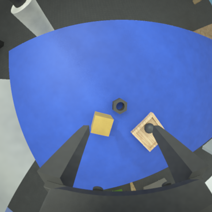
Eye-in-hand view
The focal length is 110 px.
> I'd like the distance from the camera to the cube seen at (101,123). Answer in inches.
8.6in
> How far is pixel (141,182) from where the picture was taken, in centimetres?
151.0cm
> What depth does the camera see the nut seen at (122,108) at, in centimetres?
25.0cm
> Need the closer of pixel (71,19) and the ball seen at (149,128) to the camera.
the ball seen at (149,128)
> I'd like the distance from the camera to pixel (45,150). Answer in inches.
10.0in
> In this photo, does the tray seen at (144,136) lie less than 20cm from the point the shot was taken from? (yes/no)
no
